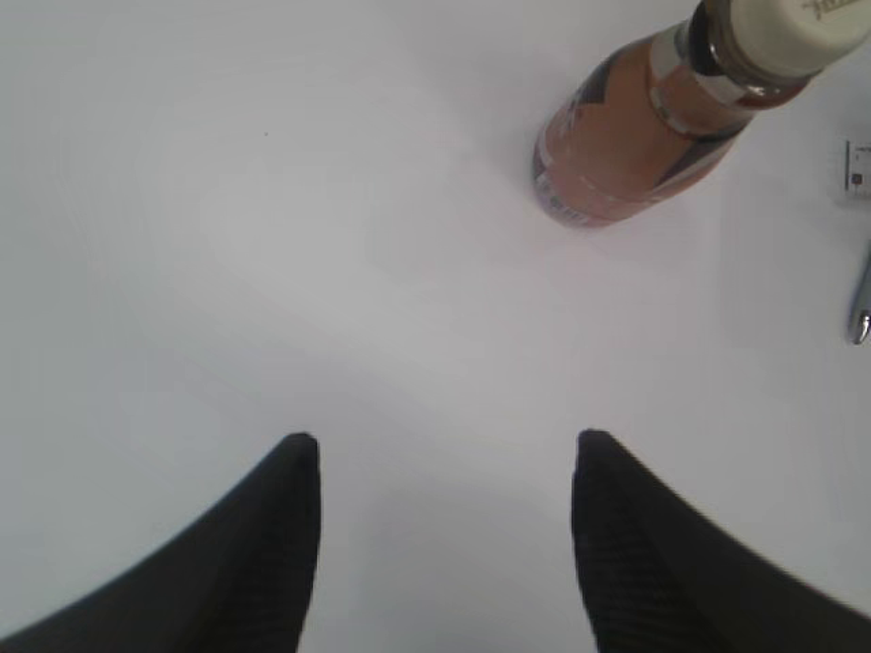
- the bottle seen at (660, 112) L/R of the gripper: right
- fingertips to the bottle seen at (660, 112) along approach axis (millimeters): 113
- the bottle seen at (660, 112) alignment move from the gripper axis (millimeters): right 66, up 54
